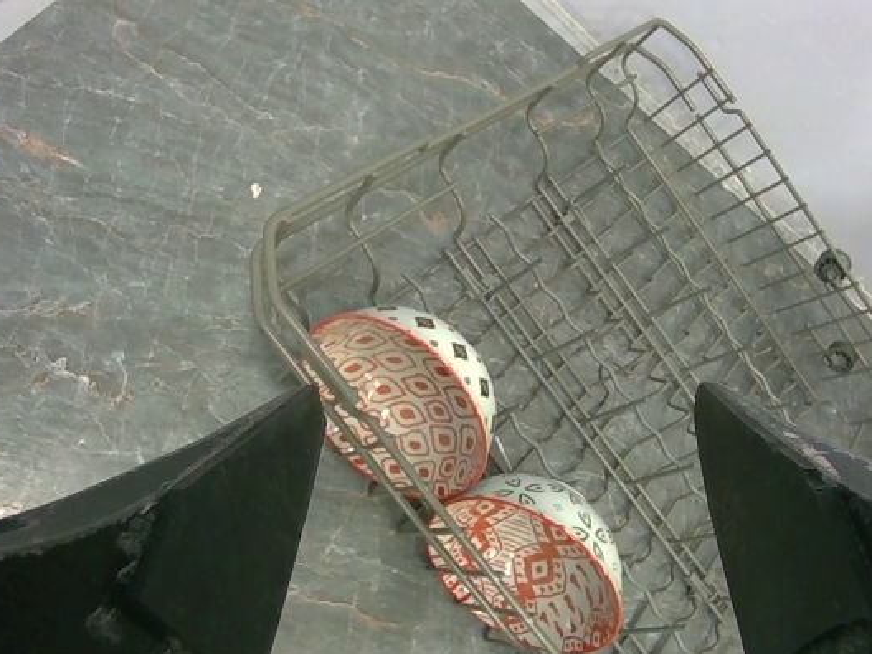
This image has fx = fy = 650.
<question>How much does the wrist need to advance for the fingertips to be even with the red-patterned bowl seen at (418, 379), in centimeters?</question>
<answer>11.6 cm.</answer>
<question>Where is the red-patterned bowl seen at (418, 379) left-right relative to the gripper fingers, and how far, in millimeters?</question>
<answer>49 mm to the left.</answer>
